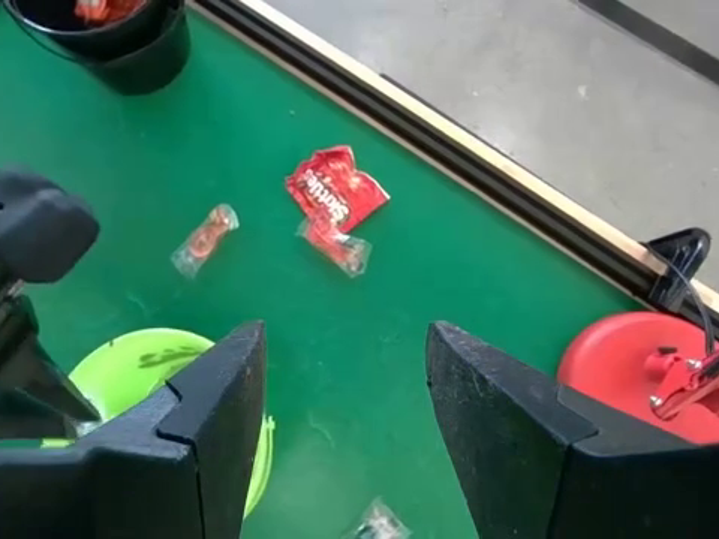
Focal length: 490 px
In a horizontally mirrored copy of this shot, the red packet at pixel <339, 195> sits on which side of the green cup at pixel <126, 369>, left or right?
left

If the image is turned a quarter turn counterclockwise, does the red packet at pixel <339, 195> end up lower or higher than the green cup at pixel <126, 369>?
higher

